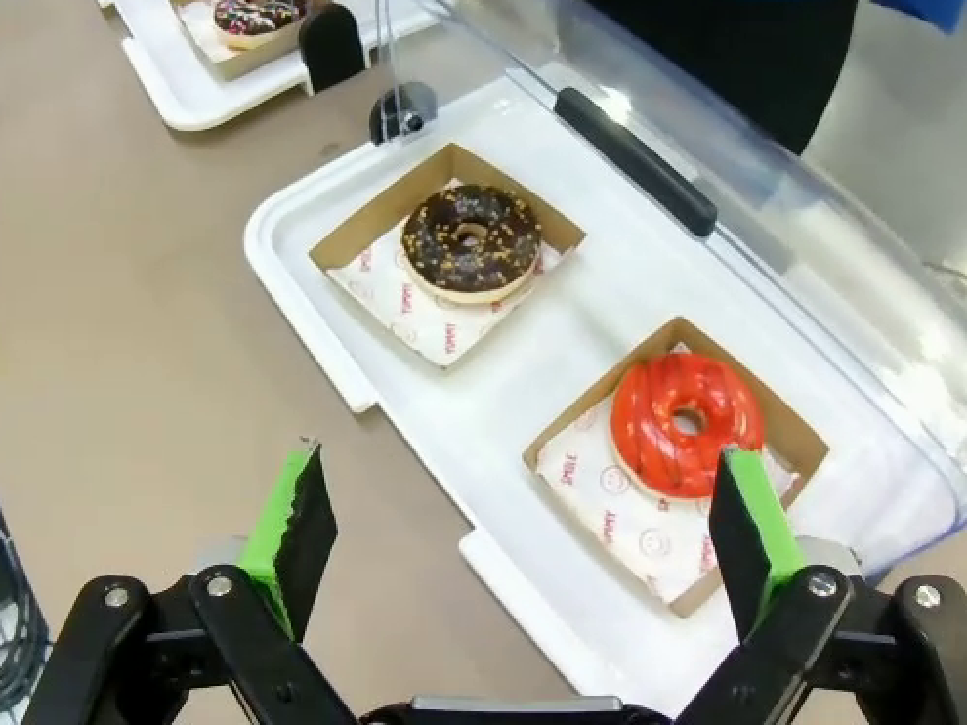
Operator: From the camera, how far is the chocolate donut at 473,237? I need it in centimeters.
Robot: I'd estimate 48 centimeters.
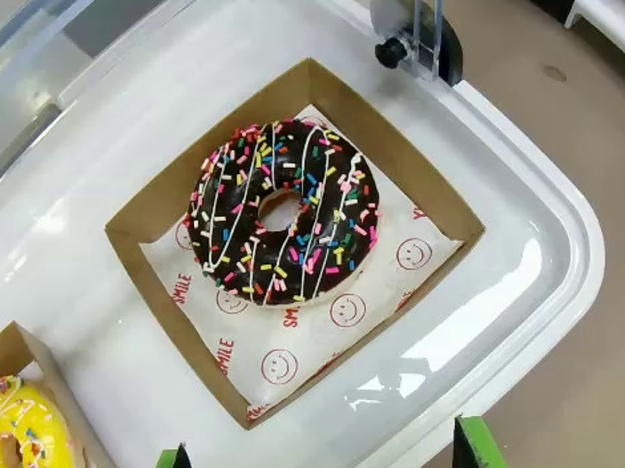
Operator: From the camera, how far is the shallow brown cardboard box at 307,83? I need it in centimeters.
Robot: I'd estimate 24 centimeters.
